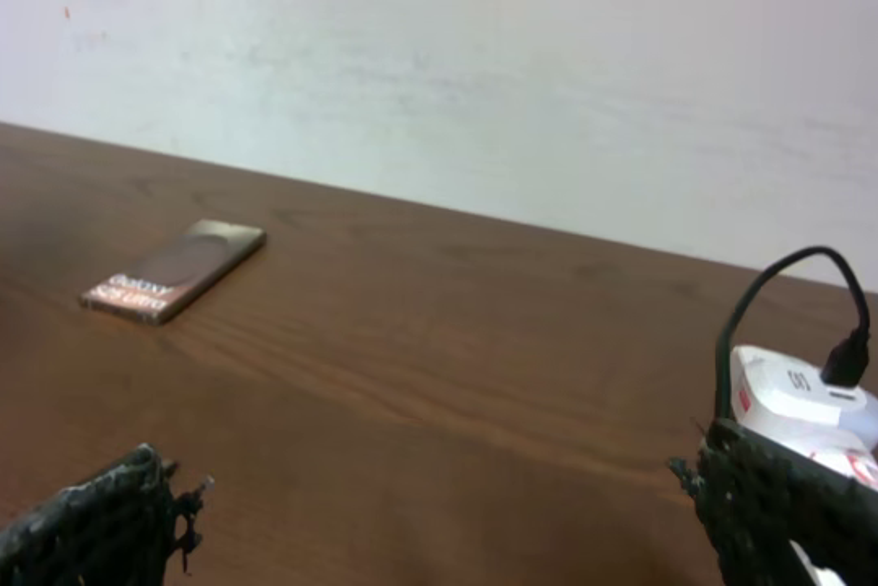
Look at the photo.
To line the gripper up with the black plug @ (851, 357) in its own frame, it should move 9.5 in right and 3.3 in down.
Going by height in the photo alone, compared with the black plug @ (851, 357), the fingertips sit lower.
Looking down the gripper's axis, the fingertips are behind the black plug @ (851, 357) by 7.1 in.
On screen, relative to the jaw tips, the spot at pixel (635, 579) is lower.
